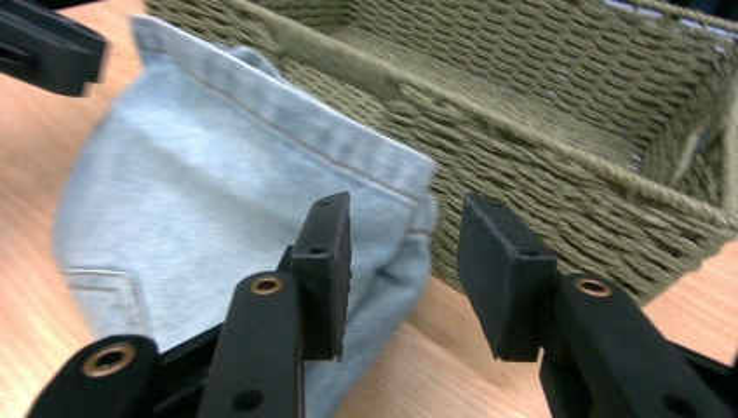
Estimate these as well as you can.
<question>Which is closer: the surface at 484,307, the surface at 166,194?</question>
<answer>The surface at 484,307.</answer>
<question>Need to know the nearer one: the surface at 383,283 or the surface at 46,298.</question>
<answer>The surface at 383,283.</answer>
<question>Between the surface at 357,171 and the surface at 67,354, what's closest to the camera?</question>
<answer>The surface at 357,171.</answer>
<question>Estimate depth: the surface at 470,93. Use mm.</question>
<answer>402 millimetres.</answer>
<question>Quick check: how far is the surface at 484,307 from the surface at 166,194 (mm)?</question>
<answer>148 millimetres.</answer>
